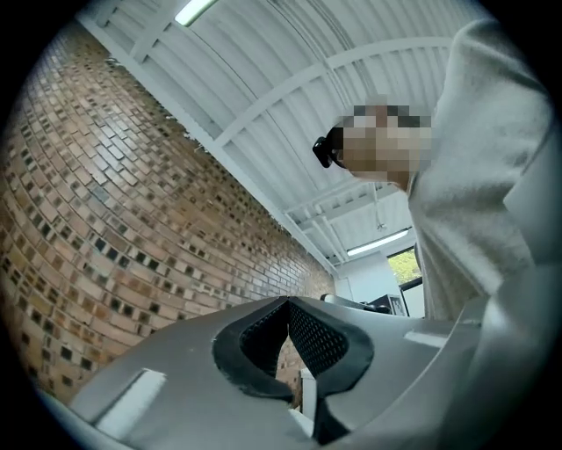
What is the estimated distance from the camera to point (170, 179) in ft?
2.108

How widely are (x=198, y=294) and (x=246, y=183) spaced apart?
1.111 m

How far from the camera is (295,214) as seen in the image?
195.8 centimetres

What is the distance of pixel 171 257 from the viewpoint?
20.71 inches

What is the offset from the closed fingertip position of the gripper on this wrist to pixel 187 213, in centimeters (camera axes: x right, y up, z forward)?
(-57.1, 12.8, 57.4)

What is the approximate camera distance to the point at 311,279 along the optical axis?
181.5cm

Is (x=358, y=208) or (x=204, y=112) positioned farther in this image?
(x=358, y=208)

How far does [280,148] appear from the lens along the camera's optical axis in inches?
53.16

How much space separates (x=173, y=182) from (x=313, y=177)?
4.731 feet

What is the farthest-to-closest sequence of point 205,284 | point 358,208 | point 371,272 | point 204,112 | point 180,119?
point 371,272 → point 358,208 → point 204,112 → point 180,119 → point 205,284

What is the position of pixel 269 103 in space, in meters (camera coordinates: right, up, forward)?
(-0.126, 1.121, 0.957)

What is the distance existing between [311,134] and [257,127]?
0.567 m

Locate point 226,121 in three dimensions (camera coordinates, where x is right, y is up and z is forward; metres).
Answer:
(-0.596, 1.110, 1.141)

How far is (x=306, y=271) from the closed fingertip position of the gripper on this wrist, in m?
1.804

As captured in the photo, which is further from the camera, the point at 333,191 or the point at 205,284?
the point at 333,191

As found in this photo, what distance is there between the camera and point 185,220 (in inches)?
26.06

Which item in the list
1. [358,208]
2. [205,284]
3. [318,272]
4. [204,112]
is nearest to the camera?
[205,284]

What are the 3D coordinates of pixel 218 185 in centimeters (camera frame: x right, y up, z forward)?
(-51.9, 31.9, 98.0)

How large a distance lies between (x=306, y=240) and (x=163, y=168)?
1.876 m

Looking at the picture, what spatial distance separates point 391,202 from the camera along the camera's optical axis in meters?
1.780

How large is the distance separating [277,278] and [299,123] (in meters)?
1.544

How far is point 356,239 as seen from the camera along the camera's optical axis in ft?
8.158

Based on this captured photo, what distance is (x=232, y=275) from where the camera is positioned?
0.791 m

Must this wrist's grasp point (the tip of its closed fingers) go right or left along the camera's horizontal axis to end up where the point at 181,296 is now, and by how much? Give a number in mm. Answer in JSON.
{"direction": "left", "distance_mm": 486}

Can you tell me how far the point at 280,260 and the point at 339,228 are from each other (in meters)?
1.434

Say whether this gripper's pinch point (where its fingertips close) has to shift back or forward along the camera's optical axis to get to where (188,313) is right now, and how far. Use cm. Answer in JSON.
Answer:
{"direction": "forward", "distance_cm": 37.1}

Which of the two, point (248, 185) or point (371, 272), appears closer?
point (248, 185)
